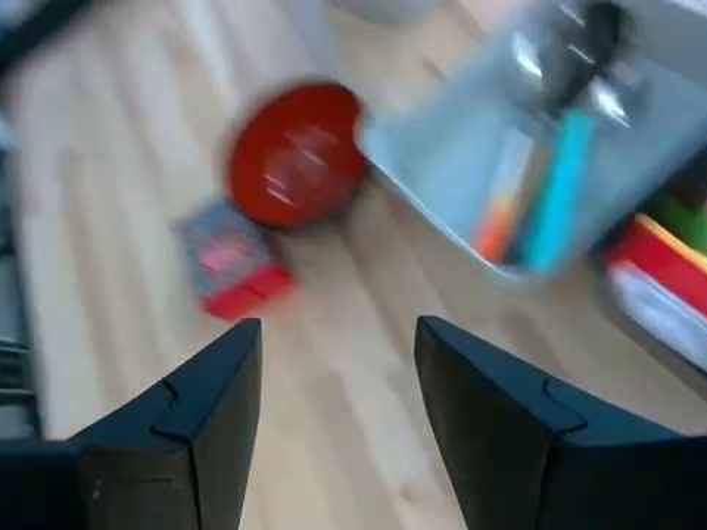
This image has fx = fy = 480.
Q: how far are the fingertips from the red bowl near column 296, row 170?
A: Looks like 27.2 cm.
